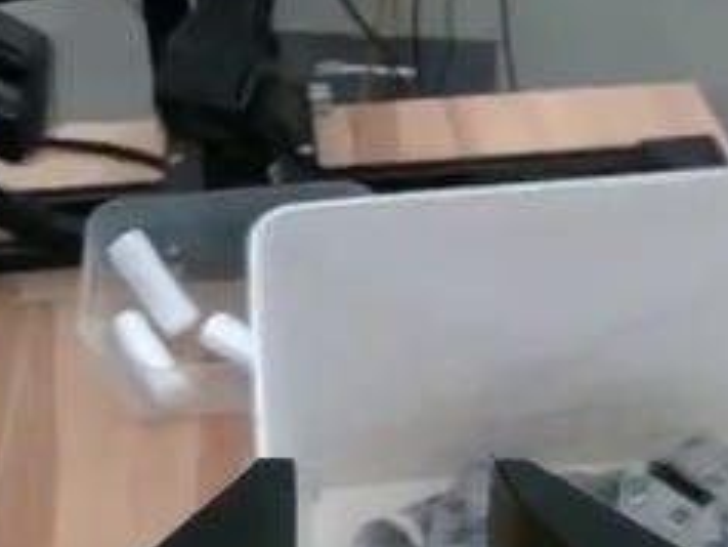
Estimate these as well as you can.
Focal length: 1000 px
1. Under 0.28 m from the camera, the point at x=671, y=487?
nope
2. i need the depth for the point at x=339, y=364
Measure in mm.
About 536 mm.
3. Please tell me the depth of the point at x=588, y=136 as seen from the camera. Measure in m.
The point at x=588, y=136 sits about 0.86 m away.
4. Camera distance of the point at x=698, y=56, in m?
It's roughly 2.46 m from the lens.
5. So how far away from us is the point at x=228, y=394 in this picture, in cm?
Around 67 cm.
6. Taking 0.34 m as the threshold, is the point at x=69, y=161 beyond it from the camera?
yep
